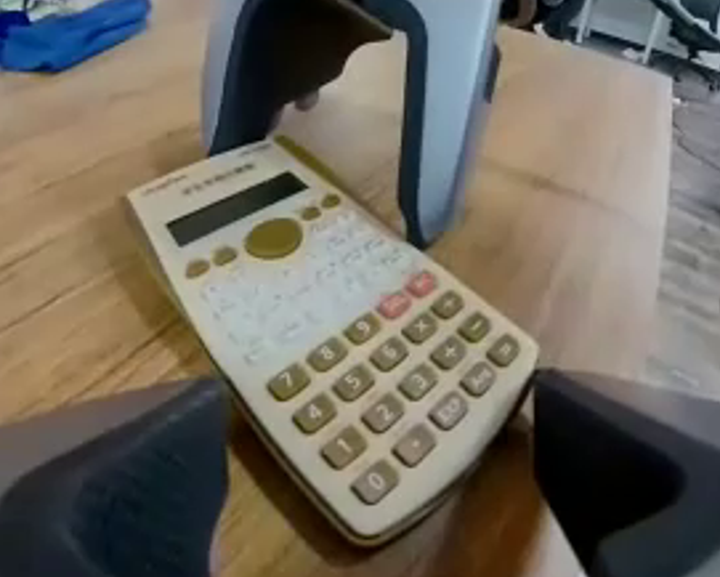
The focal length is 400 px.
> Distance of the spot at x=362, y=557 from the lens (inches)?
3.7 in.
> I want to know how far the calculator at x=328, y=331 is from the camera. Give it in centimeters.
11.6 cm.
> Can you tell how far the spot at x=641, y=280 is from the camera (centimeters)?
15.5 cm.
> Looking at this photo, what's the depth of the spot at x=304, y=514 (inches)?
3.9 in.
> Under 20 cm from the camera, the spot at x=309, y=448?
Yes.
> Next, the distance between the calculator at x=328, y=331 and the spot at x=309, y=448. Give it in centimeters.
3.2 cm.
